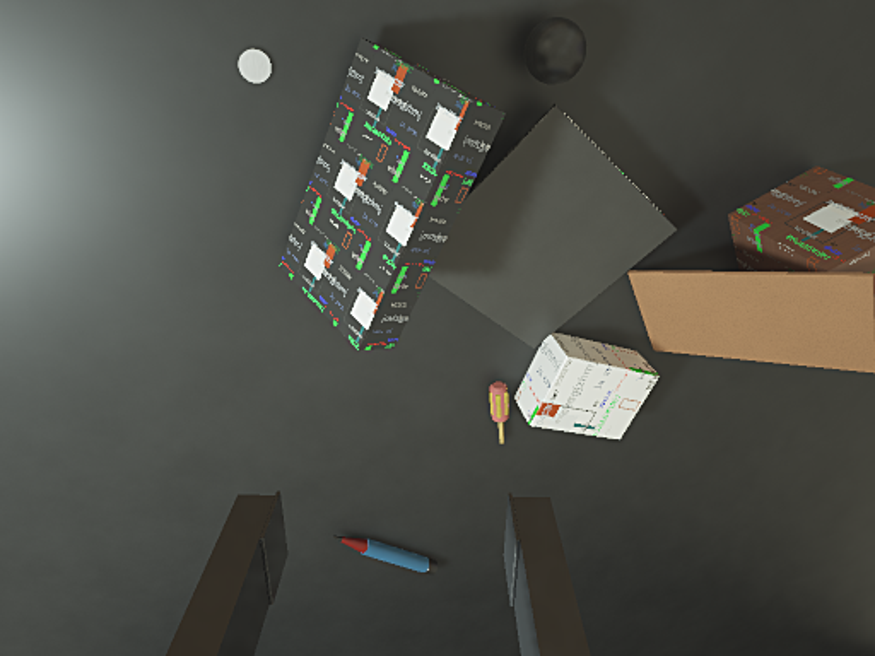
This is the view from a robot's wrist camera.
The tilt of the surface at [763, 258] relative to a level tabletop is 90 degrees.
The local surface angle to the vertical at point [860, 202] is 0 degrees.
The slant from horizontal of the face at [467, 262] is 10 degrees.
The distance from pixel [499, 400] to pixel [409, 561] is 9.2 inches.
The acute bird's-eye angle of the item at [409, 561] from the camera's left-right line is 38 degrees.
